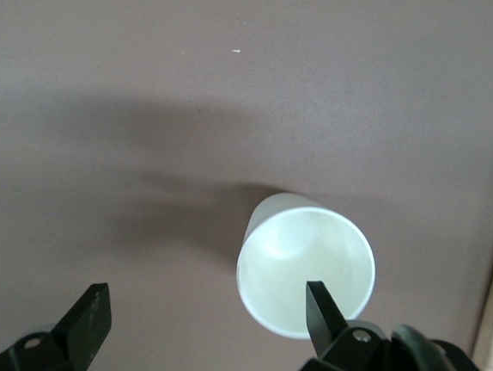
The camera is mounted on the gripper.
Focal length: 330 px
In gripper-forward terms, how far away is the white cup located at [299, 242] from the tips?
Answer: 3.6 in
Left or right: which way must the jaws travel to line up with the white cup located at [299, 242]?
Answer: Right
